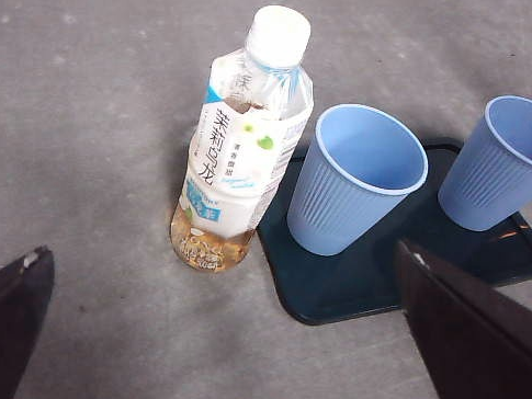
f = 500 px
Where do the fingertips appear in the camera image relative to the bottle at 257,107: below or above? below
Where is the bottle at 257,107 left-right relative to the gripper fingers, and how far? right: 1.6 centimetres
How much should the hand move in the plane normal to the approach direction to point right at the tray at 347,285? right: 9.5 centimetres / down: 17.5 centimetres
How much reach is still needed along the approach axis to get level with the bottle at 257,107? 14.7 centimetres
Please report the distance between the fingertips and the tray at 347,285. 29.9 centimetres
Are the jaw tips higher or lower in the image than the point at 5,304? higher
